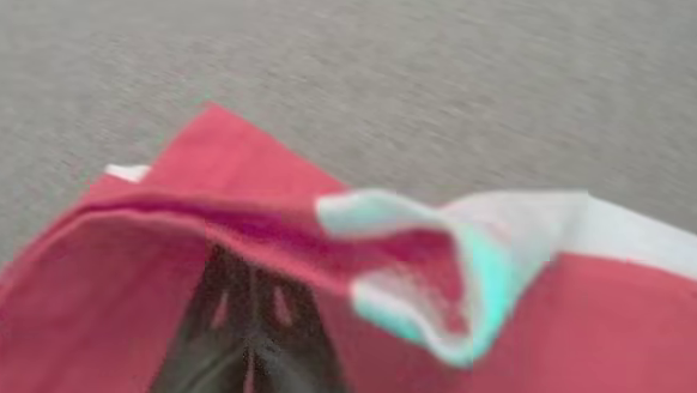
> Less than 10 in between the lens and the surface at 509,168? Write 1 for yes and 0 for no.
1
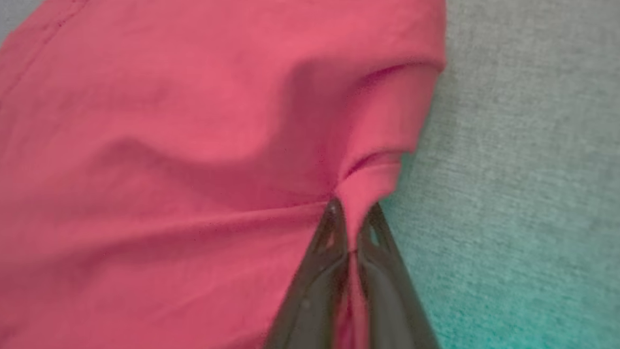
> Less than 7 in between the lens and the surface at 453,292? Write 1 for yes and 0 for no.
1
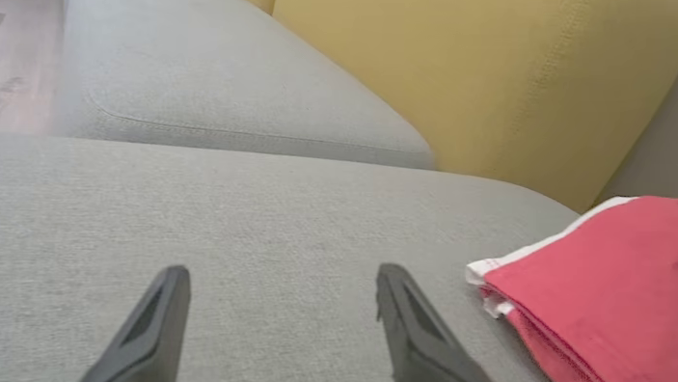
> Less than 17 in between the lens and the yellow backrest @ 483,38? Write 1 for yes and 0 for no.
0
